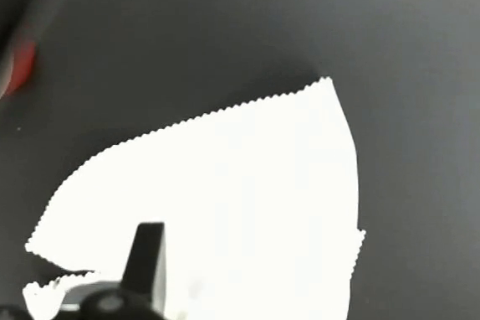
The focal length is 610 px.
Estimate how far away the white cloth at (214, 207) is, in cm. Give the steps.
Actual size ≈ 12.8 cm
Edges: (72, 174), (362, 243)
Size in pixels = √((362 - 72)² + (243 - 174)²) = 298 px
Distance = focal length · actual size / size in pixels = 610 · 12.8 / 298 = 26.2 cm
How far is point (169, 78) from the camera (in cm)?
24.4
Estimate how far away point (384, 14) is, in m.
0.232
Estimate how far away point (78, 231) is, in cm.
27.0
